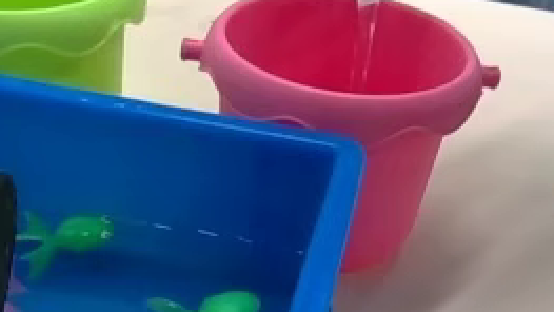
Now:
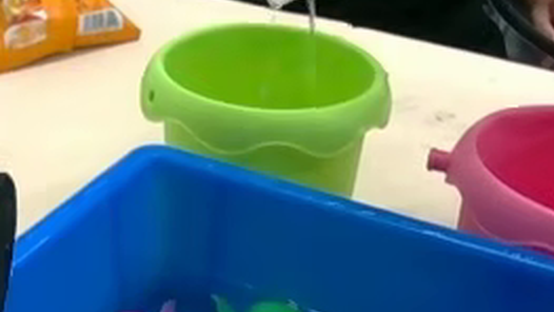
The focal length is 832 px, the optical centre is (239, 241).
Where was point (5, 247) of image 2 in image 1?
on the gripper
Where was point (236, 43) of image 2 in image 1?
out of view
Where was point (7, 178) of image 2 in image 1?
on the gripper
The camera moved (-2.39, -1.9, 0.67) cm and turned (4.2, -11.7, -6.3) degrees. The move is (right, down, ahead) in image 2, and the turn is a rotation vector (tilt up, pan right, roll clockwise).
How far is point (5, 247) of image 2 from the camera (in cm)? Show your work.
Same point in image 1: it moves with the camera, so can't triangulate
Depth ≈ 9.6 cm
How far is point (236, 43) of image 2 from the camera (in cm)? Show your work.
Same point in image 1: out of view, so can't triangulate
Depth ≈ 42.8 cm
